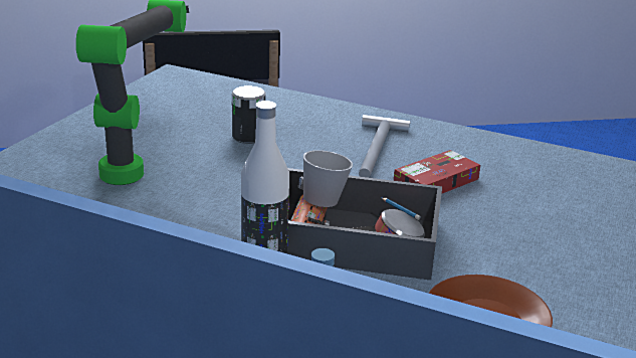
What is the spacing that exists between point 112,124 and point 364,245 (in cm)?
55.7

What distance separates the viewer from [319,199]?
147.4cm

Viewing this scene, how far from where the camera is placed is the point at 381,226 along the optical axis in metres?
1.443

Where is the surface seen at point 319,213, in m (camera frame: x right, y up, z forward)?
(0.002, -0.062, 1.486)

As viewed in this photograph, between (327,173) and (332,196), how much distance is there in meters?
0.052

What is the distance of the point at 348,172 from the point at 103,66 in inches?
18.72

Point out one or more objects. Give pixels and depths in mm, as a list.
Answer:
- can (245, 113): 1802 mm
- box (440, 171): 1678 mm
- bottle (265, 187): 1282 mm
- hammer (379, 139): 1829 mm

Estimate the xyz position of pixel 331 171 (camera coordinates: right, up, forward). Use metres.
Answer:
(0.023, 0.013, 1.441)

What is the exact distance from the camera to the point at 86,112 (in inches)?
77.07

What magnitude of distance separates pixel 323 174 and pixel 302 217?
0.273ft

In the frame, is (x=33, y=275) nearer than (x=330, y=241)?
Yes

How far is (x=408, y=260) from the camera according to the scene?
138.5 cm

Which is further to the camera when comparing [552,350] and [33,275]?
[33,275]

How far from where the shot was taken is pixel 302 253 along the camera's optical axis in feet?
4.649

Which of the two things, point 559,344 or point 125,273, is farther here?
point 125,273

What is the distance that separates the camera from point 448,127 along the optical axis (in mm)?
1966

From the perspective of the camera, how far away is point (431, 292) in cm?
132.3

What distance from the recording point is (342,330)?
0.729 metres
